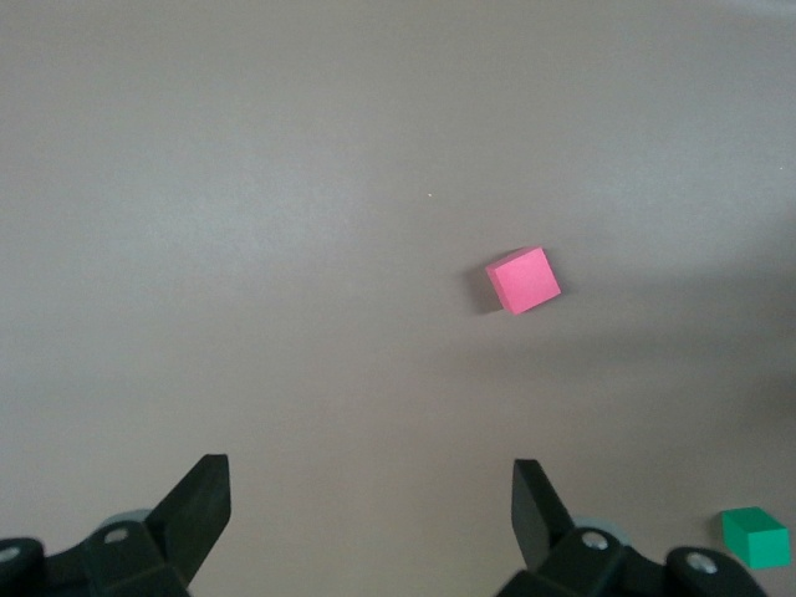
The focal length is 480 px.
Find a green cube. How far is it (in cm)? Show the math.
Position in the image: (755, 537)
Edge pixels: (753, 508), (759, 567)
Span in pixels = sqrt((759 - 753)**2 + (567 - 508)**2) = 59 px
Actual span ~ 7.2 cm
Depth = focal length * actual span / span in pixels = 480 * 7.2 / 59 = 58.6 cm
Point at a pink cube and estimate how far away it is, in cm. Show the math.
Position in the image: (524, 280)
Edge pixels: (497, 291), (550, 267)
Span in pixels = sqrt((550 - 497)**2 + (291 - 267)**2) = 58 px
Actual span ~ 6.6 cm
Depth = focal length * actual span / span in pixels = 480 * 6.6 / 58 = 54.6 cm
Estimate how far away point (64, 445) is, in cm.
64.2
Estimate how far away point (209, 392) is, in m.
0.631
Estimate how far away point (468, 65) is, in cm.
57.8
